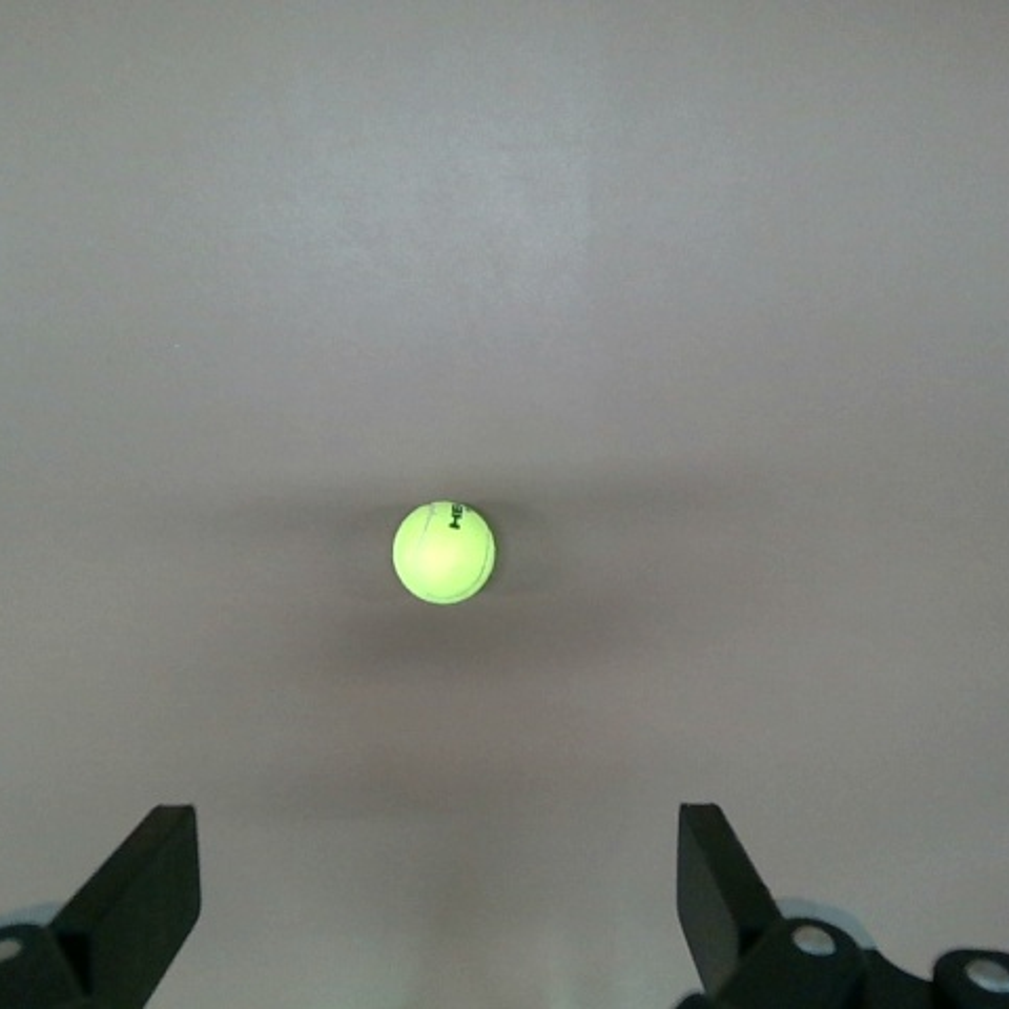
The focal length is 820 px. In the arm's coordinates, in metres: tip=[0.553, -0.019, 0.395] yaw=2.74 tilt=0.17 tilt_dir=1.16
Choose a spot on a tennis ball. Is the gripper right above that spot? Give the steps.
Tennis ball: pixel (446, 545)
Where the gripper would land: (476, 457)
Gap right in the image ~ -0.018 m
Gap up in the image ~ -0.040 m
Image right, in the arm's axes = (cos(yaw), sin(yaw)) = (cos(2.74), sin(2.74)) = (-0.920, 0.391)
Image up, in the arm's axes = (-sin(yaw), cos(yaw)) = (-0.391, -0.920)
Move = gap right * image right + gap up * image up = -0.018 * (-0.920, 0.391) + (-0.040) * (-0.391, -0.920) = (0.032, 0.030) m
Goal = tip + move = (0.553, -0.019) + (0.032, 0.030) = (0.585, 0.011) m
Length of the move = sqrt(0.032**2 + 0.030**2) = 0.044 m
Lined up (within 0.02 m)? 0.044 >= 0.02, so no
